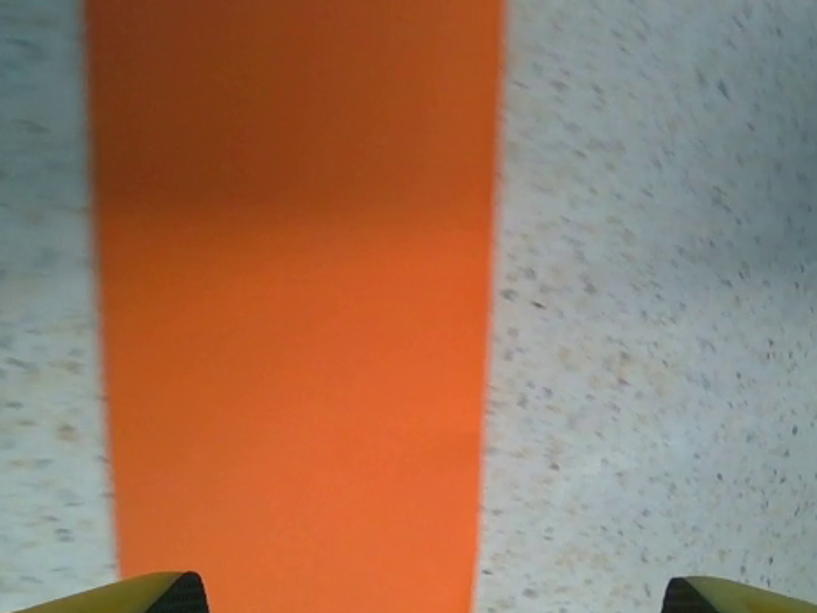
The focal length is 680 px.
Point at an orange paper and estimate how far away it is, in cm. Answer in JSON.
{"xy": [293, 91], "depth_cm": 16.7}
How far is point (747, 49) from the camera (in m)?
0.24
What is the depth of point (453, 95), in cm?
18.7
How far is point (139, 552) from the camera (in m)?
0.17
